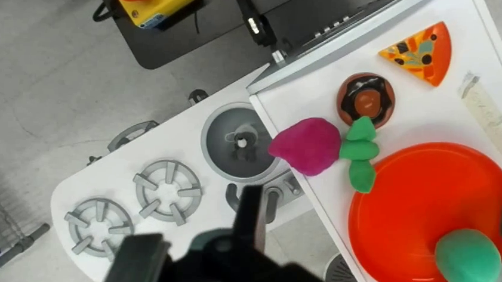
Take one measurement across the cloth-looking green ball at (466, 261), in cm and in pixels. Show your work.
Physical size ~ 6.2 cm
Edges: (447, 281), (489, 239)
Size in the image = sqrt((489 - 447)**2 + (281 - 239)**2) = 59 px
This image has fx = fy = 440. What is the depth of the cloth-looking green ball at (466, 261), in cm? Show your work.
Depth = focal length * physical size / size in the image = 440 * 6.2 / 59 = 46.2 cm
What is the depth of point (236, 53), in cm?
127.2
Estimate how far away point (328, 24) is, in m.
1.194
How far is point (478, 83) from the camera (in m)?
0.453
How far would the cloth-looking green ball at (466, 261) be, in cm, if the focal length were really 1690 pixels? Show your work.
Depth = focal length * physical size / size in the image = 1690 * 6.2 / 59 = 177.6 cm
